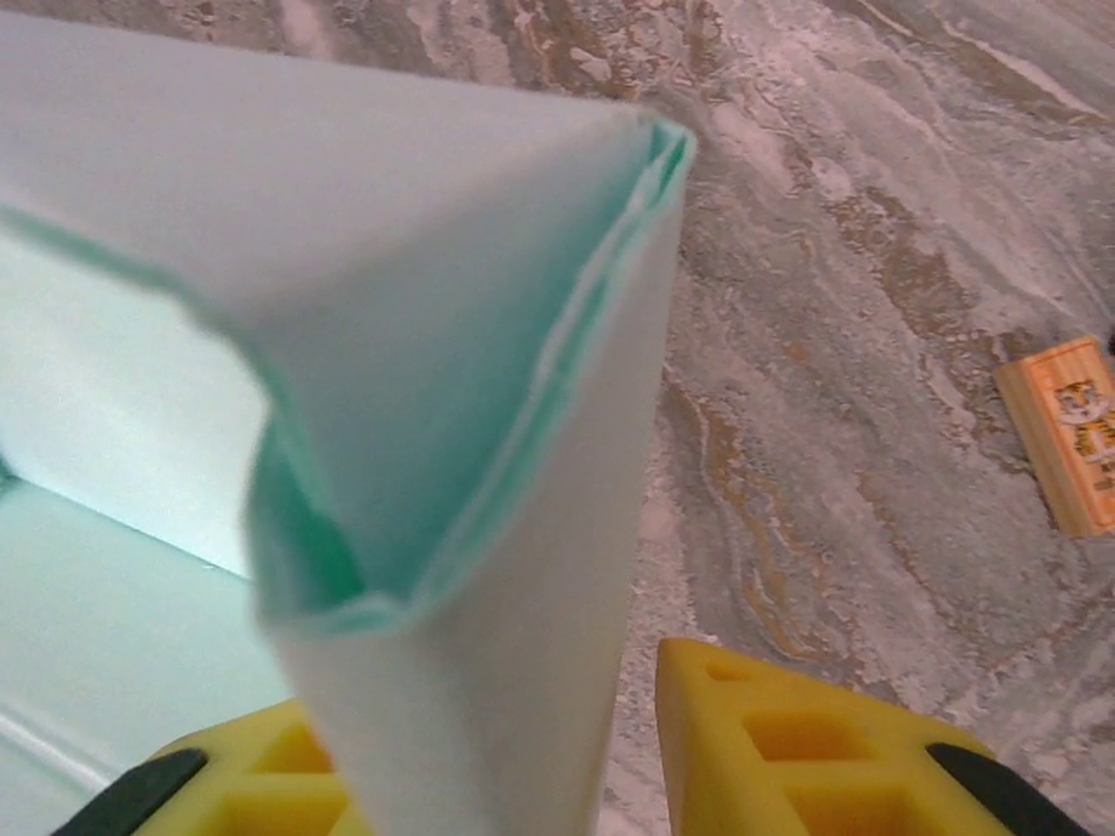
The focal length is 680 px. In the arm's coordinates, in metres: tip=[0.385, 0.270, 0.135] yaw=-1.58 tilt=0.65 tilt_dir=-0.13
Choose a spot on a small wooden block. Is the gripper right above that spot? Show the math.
Small wooden block: pixel (1063, 431)
Spot straight below the gripper: (531, 614)
Error right in the image ≈ 0.171 m
Error up in the image ≈ 0.053 m
Image right, in the arm's axes = (cos(yaw), sin(yaw)) = (cos(-1.58), sin(-1.58)) = (-0.009, -1.000)
Image up, in the arm's axes = (-sin(yaw), cos(yaw)) = (1.000, -0.009)
Move = error right * image right + error up * image up = 0.171 * (-0.009, -1.000) + 0.053 * (1.000, -0.009) = (0.051, -0.171) m
Target = tip + move = (0.385, 0.270) + (0.051, -0.171) = (0.436, 0.099) m
Distance to move = sqrt(0.051^2 + (-0.171)^2) = 0.178 m
Lined up (within 0.02 m)? 0.178 >= 0.02, so no
